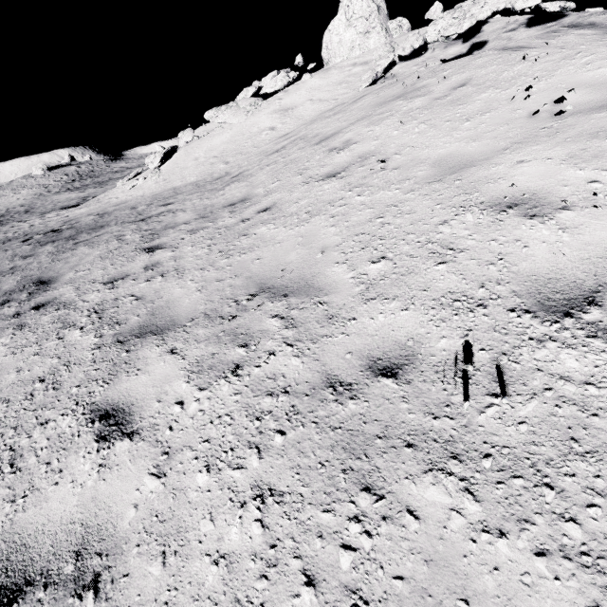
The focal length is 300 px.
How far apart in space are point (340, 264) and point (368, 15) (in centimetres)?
1520

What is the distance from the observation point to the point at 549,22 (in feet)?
26.2

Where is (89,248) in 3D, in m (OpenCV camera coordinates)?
(-5.31, -1.38, 7.53)

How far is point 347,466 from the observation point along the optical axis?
183 centimetres

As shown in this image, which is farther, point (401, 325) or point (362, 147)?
point (362, 147)

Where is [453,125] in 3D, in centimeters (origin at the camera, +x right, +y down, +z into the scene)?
(236, -279, 476)

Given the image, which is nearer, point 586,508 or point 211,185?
point 586,508

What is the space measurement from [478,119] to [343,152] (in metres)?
2.27

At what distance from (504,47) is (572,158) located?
17.8 ft

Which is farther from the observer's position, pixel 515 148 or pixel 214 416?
pixel 515 148

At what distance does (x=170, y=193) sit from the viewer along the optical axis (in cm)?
1092

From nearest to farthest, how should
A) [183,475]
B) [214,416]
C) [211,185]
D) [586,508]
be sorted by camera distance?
[586,508], [183,475], [214,416], [211,185]

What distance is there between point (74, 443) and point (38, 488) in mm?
336

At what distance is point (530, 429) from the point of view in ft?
5.82

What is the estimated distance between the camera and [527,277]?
8.02ft

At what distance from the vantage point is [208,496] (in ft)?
6.22

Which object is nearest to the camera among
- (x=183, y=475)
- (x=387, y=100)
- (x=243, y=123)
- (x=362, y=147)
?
(x=183, y=475)

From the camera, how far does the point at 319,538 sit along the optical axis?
1.60 metres

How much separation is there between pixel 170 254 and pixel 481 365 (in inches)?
195

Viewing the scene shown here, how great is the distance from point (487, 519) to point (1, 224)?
3636 centimetres

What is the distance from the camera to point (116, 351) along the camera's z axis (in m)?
3.31

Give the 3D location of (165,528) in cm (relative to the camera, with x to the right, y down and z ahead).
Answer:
(-83, 135, 182)

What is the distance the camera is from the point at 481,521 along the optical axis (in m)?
1.51
